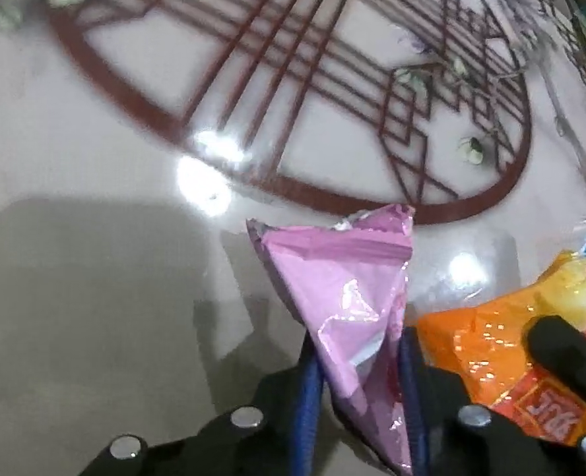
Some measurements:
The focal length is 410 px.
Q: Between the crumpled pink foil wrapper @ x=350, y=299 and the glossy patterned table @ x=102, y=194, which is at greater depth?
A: The glossy patterned table sits farther back.
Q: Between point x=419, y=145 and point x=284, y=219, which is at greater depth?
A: Point x=419, y=145 sits farther back.
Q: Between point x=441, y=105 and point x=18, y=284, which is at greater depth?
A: Point x=441, y=105 sits farther back.
